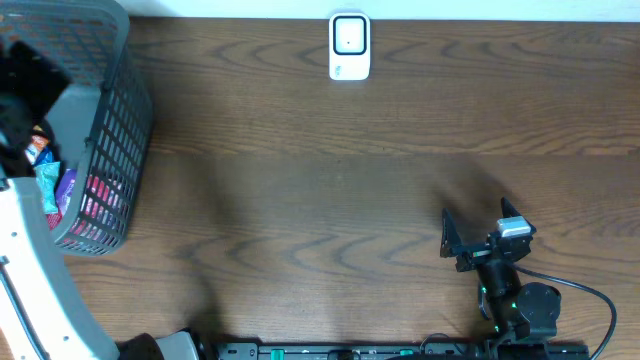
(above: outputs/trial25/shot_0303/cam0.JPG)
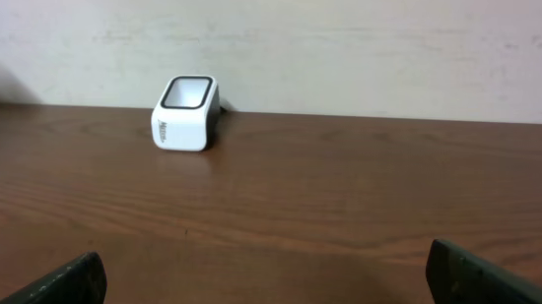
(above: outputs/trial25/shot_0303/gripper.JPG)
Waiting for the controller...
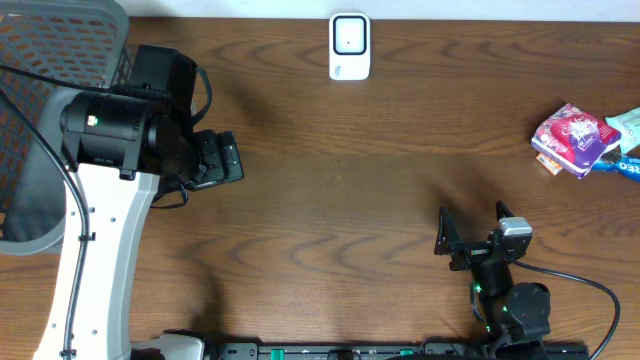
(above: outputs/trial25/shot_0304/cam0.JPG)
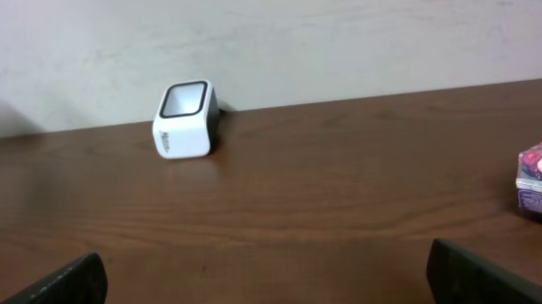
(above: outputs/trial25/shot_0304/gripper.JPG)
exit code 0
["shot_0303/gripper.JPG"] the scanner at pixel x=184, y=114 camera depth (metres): 0.473
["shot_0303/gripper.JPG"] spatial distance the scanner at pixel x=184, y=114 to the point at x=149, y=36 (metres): 0.216
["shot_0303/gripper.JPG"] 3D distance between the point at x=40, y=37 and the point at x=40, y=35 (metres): 0.004
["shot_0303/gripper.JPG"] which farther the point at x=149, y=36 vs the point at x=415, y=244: point at x=149, y=36
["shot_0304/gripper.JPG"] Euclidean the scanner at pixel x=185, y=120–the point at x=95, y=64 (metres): 0.268
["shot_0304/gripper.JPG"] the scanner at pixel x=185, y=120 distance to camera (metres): 0.457
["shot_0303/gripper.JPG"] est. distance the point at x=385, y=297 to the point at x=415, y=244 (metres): 0.077
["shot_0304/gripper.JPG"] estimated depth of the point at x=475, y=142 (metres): 0.421
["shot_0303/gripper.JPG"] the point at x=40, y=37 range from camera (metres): 0.616
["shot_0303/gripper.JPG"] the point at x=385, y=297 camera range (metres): 0.271
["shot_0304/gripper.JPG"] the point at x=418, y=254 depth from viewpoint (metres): 0.287
